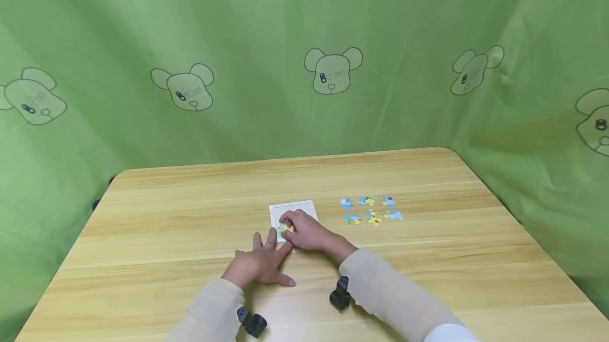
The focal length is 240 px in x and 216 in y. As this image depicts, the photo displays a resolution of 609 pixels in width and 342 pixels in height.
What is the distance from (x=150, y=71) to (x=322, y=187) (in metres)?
0.483

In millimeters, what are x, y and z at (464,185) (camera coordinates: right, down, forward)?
(417, 43, 676)

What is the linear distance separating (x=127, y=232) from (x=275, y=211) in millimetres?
343

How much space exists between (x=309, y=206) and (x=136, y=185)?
47.6 cm

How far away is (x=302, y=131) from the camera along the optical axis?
2.169ft

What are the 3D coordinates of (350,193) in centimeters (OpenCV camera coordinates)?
(11.6, 6.6, 63.7)

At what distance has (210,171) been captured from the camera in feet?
2.271

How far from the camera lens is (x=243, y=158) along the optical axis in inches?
28.25

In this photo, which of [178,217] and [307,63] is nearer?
[307,63]

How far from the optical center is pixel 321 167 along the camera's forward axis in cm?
70.4

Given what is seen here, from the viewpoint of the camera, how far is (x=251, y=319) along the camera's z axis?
1.197 feet

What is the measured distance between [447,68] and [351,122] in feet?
0.777

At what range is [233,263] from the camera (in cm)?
39.4

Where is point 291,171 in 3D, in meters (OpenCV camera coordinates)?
(-0.038, 0.003, 0.693)

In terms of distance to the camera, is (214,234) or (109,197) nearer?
(214,234)

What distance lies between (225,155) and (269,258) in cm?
39.1

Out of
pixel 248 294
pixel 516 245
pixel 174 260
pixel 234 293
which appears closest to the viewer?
pixel 234 293

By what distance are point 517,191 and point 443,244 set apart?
0.720 ft

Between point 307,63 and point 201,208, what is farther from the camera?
point 201,208

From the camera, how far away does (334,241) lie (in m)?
0.445

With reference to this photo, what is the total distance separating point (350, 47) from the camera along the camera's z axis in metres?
0.507

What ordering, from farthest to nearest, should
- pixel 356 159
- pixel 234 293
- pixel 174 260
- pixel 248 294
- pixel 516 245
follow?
pixel 356 159, pixel 516 245, pixel 174 260, pixel 248 294, pixel 234 293

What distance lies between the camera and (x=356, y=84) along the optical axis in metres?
0.580
